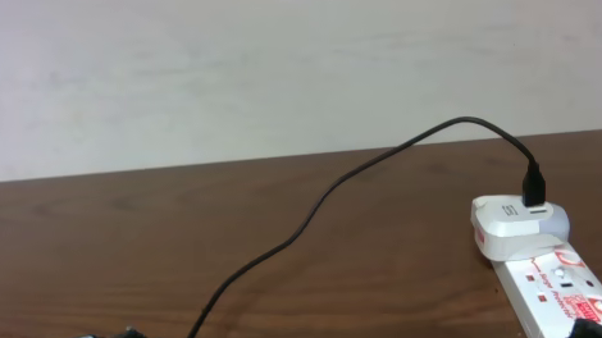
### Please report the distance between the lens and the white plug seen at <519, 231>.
31.8 centimeters

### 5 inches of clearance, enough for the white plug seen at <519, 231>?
yes

